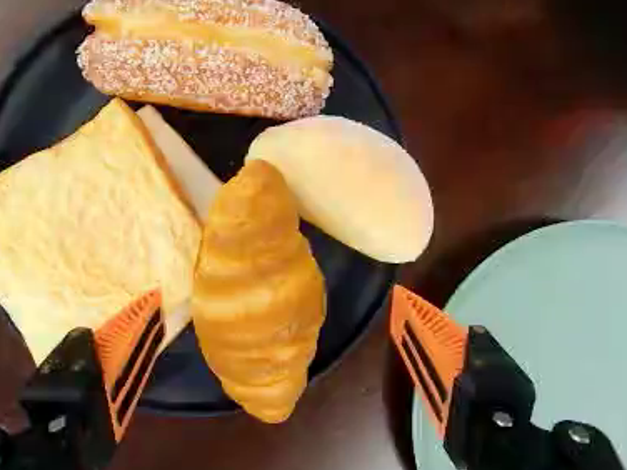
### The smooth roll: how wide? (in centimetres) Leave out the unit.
5.9

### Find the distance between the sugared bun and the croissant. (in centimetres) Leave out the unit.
12.5

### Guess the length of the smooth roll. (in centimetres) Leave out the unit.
10.8

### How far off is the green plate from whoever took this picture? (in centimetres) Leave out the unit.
27.8

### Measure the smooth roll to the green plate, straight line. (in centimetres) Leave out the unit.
23.2

